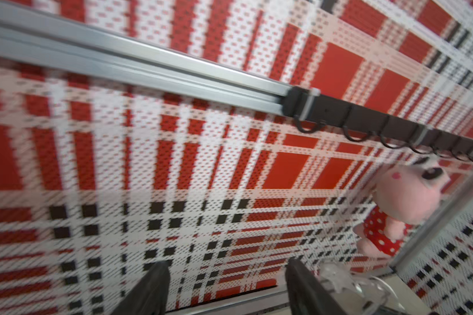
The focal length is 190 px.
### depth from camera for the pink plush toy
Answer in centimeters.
33.8cm

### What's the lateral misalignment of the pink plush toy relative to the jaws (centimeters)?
Right by 31.4cm

